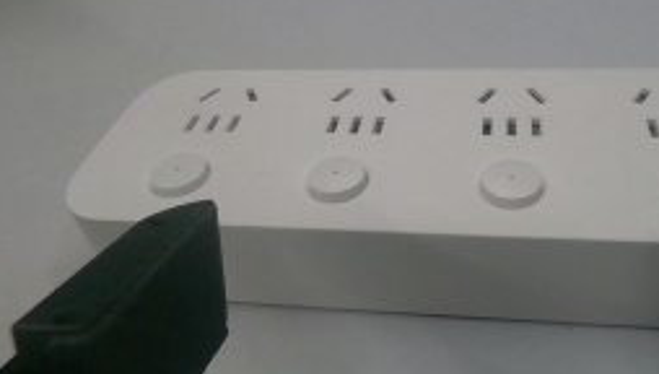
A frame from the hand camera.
hey which is further back, the spot at <639, 16> or the spot at <502, 102>
Answer: the spot at <639, 16>
What depth does the camera see the spot at <45, 188> at in meters? Roughly is fine.
Answer: approx. 0.21 meters
From this vantage point, how far off is the spot at <460, 216> in meters? Roughly is fine.
Answer: approx. 0.12 meters
Tell me the distance from the viewpoint to the spot at <32, 315>. I need it in meters. Roughly is fine.
Answer: approx. 0.07 meters
